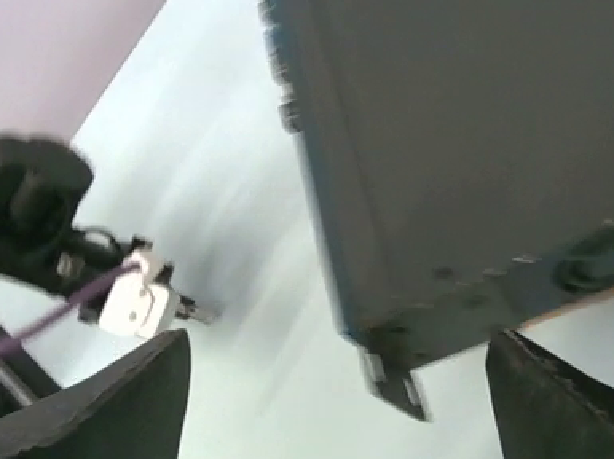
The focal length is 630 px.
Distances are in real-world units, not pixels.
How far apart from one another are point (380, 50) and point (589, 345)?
309mm

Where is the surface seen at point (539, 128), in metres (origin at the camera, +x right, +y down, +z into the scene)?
(0.070, -0.030, 0.189)

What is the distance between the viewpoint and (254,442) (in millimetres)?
550

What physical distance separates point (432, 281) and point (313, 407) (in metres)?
0.386

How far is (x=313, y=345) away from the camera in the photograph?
571mm

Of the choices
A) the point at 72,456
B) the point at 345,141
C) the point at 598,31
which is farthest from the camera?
the point at 345,141

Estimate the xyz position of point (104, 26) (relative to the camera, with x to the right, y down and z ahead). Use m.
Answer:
(-0.293, -0.293, 0.951)

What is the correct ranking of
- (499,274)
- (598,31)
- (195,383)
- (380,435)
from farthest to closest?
(195,383) > (380,435) > (598,31) > (499,274)

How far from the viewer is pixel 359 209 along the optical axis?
0.686 feet

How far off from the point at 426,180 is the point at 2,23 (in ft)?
2.704

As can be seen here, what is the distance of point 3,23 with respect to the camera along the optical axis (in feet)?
2.812

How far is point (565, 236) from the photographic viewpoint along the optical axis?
16.6 cm

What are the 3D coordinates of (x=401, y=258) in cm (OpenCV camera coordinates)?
(2.9, 0.9, 19.0)

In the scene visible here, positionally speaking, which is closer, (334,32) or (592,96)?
(592,96)

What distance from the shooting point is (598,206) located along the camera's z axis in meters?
0.165

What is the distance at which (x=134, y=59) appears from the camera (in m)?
1.004

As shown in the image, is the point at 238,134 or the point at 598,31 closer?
the point at 598,31

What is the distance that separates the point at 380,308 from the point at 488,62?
0.307 feet

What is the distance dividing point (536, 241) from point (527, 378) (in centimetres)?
5.9

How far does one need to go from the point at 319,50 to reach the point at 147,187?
597mm

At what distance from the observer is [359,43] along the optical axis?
0.840 feet

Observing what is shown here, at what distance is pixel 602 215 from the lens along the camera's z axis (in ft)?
0.537

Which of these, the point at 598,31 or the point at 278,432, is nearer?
the point at 598,31
